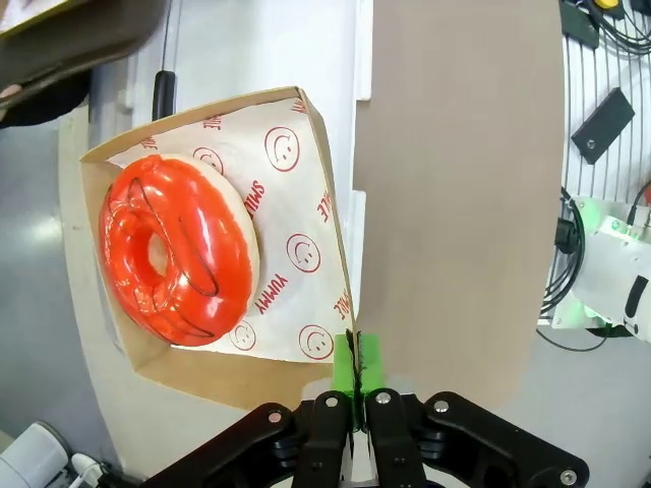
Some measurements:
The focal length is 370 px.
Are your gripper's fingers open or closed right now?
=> They are closed, or very nearly so, with the green tips close together.
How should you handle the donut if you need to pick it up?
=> Grip it gently by its sides so that you don't squash it or smear the icing.
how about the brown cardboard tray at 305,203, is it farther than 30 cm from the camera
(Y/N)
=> N
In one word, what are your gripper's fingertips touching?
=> Tray
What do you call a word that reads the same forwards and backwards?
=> It's called a palindrome.
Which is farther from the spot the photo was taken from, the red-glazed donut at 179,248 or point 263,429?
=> the red-glazed donut at 179,248
